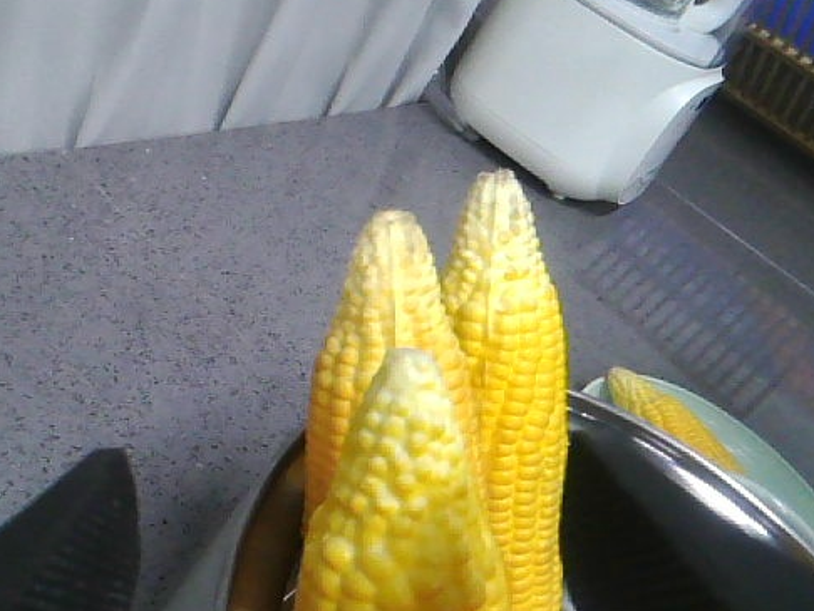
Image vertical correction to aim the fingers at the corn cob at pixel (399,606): down
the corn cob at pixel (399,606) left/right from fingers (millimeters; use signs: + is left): -9
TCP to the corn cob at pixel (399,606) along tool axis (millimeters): 10
